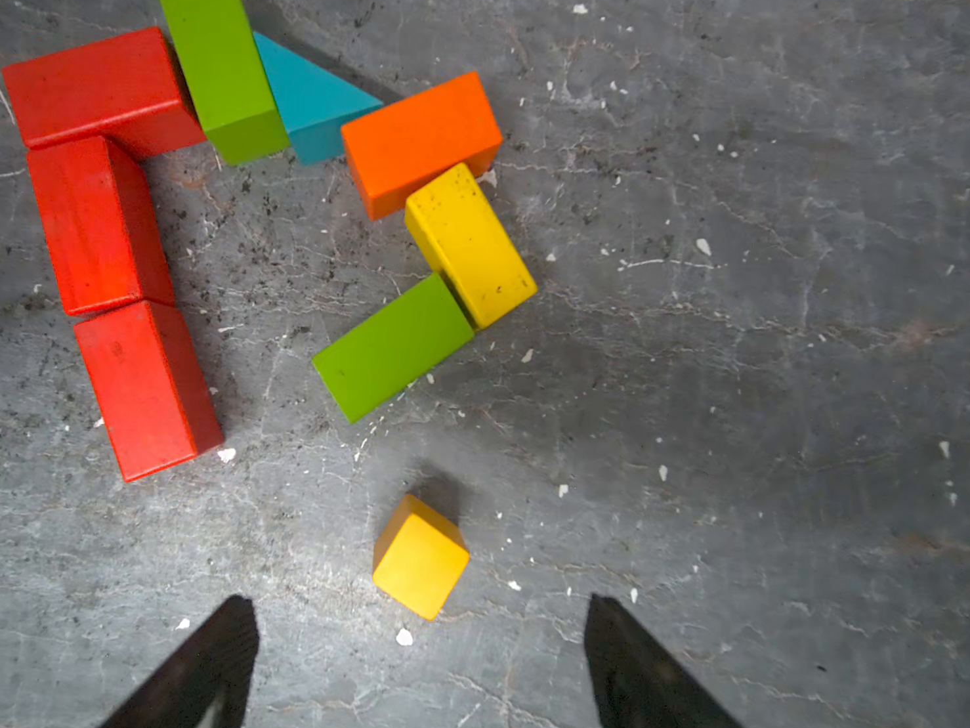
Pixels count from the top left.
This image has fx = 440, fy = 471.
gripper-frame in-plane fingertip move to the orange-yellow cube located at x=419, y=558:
left: 6 millimeters, down: 53 millimeters
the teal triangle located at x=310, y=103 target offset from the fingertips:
left: 50 millimeters, up: 96 millimeters, forward: 133 millimeters
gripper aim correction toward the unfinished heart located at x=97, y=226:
left: 128 millimeters, up: 57 millimeters
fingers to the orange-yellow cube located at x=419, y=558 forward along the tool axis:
61 millimeters
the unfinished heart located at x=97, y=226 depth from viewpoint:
166 millimeters
